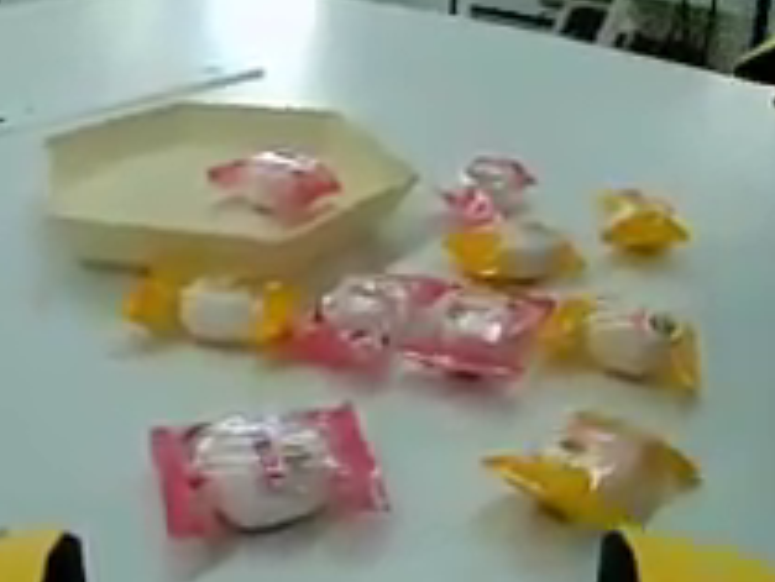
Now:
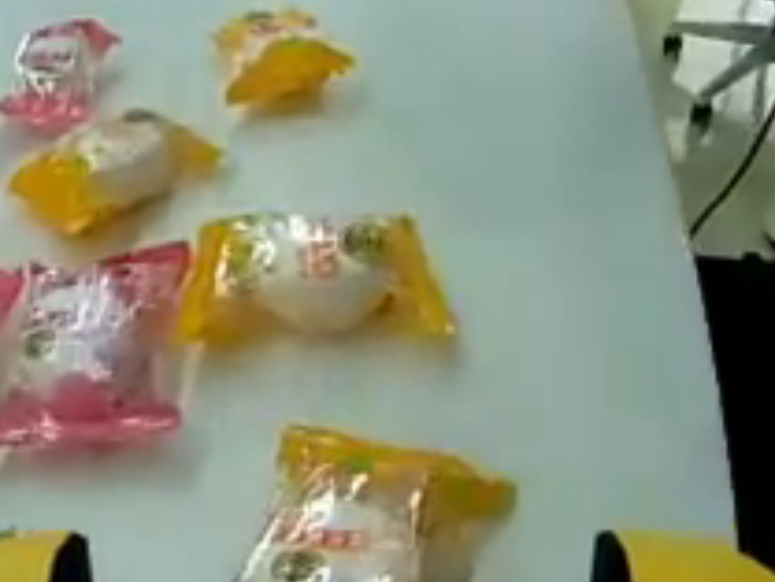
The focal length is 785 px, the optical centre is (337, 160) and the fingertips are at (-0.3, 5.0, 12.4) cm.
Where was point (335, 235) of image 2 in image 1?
[646, 316]
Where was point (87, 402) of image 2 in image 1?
[477, 352]
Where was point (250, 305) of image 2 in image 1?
[581, 342]
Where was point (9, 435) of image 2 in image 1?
[420, 357]
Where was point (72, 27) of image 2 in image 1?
[504, 163]
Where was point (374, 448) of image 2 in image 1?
[630, 427]
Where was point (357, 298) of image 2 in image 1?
[648, 353]
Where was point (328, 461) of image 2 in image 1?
[602, 421]
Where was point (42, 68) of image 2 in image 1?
[480, 182]
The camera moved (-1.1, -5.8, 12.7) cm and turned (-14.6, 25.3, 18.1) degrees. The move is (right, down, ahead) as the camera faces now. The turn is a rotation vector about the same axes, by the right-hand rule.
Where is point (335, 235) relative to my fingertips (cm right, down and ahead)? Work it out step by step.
In image 1: (646, 316)
Lens distortion: noticeable, but triangulation still works here
Corrected for the turn = (646, 316) rotated by (14.6, -25.3, -18.1) degrees = (287, 67)
Disparity in y = 67 − 235 = -168 px
Pixels from centre = 67 − 160 = -93 px
Depth = (focal length × move down − pixels from centre × move ahead) / disparity = (785 × (-5.8) − (-93) × 12.7) / (-168) = (-4553 − (-1181.1)) / (-168) = -3371.9 / (-168) = 20.1 cm
Right of the camera = (x − centre x) × depth / focal length = (335 − 337) × 20.1 / 785 = -0.1 cm
Down from the camera = (y − centre y) × depth / focal length = (235 − 160) × 20.1 / 785 = 1.9 cm
Offset = (right, down, depth) − fingertips = (-0.1, 1.9, 20.1) − (-0.3, 5.0, 12.4) = (0.2, -3.1, 7.7) cm
Would closing now pinch that exact spot? no
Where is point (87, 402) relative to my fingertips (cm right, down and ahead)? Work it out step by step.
In image 1: (477, 352)
Lens distortion: noticeable, but triangulation still works here
Corrected for the turn = (477, 352) rotated by (14.6, -25.3, -18.1) degrees = (150, 152)
Disparity in y = 152 − 402 = -250 px
Pixels from centre = 152 − 160 = -8 px
Depth = (focal length × move down − pixels from centre × move ahead) / disparity = (785 × (-5.8) − (-8) × 12.7) / (-250) = (-4553 − (-101.6)) / (-250) = -4451.4 / (-250) = 17.8 cm
Right of the camera ≈ -6.1 cm
Down from the camera ≈ 5.9 cm
Offset = (right, down, depth) − fingertips = (-6.1, 5.9, 17.8) − (-0.3, 5.0, 12.4) = (-5.8, 0.9, 5.4) cm
Would closing now pinch that exact spot? no
